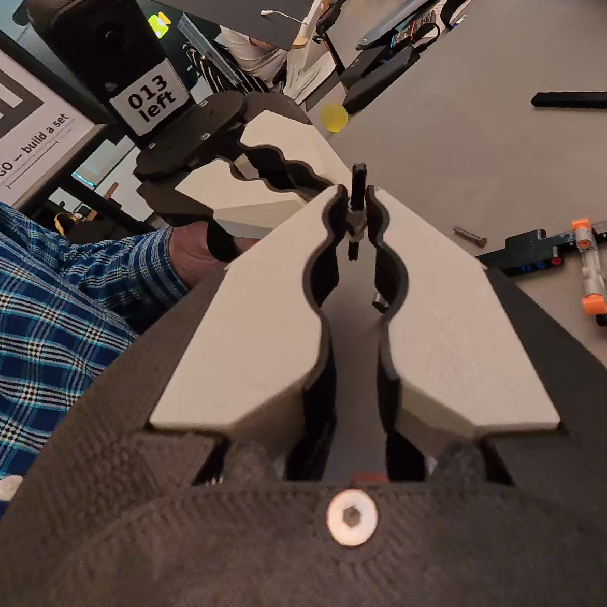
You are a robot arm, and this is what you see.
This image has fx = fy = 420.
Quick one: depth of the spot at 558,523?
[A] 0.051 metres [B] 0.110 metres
A
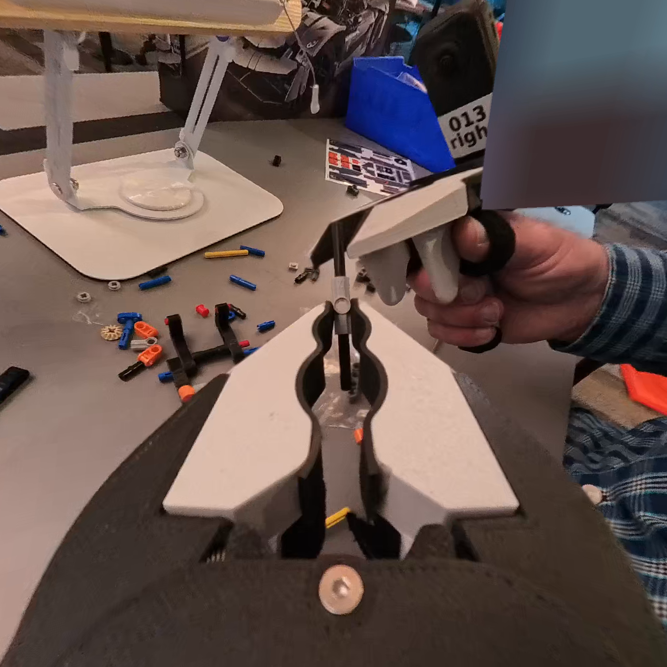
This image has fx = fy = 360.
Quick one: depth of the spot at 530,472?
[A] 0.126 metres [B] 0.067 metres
B
